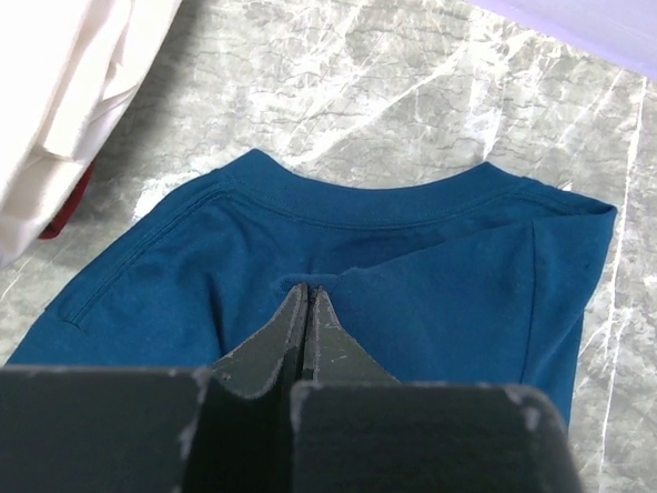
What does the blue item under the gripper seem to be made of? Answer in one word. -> Fabric
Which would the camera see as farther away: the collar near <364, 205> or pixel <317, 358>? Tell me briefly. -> The farther one is the collar near <364, 205>.
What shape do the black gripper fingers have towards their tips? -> They taper to narrow points.
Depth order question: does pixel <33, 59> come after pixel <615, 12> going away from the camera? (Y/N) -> N
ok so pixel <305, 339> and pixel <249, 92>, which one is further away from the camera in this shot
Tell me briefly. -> It would be pixel <249, 92>.
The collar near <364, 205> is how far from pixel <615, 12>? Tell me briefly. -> It comes to 178 millimetres.
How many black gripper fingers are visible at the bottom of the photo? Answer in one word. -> Two
